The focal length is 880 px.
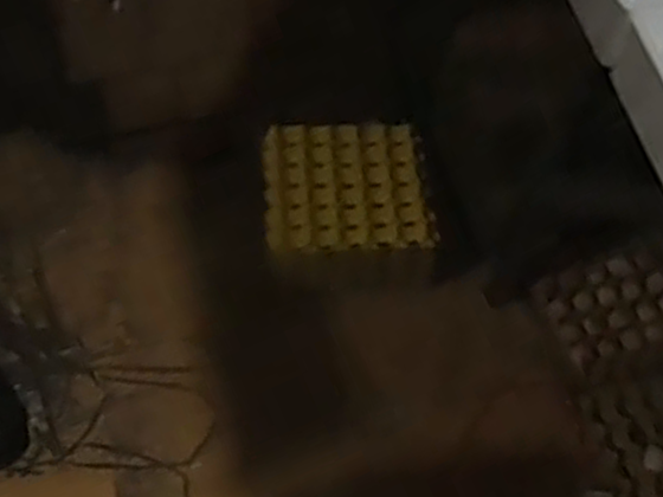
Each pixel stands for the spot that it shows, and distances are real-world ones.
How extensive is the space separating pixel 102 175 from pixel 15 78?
0.710 ft

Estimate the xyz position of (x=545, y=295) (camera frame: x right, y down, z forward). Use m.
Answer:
(0.390, 0.088, 1.599)

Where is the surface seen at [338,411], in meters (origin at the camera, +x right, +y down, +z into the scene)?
(0.012, 0.272, 1.447)

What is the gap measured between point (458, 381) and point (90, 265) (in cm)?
68.5

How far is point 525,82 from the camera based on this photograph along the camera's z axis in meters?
1.60

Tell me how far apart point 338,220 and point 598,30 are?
0.75 meters

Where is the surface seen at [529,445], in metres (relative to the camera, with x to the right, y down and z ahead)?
(0.332, 0.331, 1.445)

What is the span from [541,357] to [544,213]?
273 millimetres

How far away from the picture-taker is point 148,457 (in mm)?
1451

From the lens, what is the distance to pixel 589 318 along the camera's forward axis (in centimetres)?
157.8

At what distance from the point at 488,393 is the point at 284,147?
22.72 inches

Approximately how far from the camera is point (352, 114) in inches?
68.13

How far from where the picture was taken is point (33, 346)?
1.51 meters

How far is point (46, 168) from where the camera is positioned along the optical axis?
5.325ft

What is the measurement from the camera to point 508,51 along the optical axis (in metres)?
1.60

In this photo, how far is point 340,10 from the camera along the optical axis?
169.1cm

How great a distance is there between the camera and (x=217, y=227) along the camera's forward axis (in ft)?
5.43

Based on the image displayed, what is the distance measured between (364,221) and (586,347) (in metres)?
0.45
